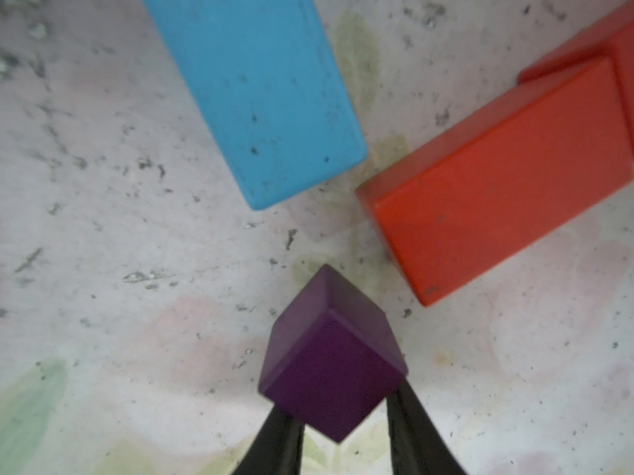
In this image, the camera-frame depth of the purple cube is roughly 6.8 centimetres.
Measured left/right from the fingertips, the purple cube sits 0.4 centimetres left.
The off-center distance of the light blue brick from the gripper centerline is 1.7 centimetres left.
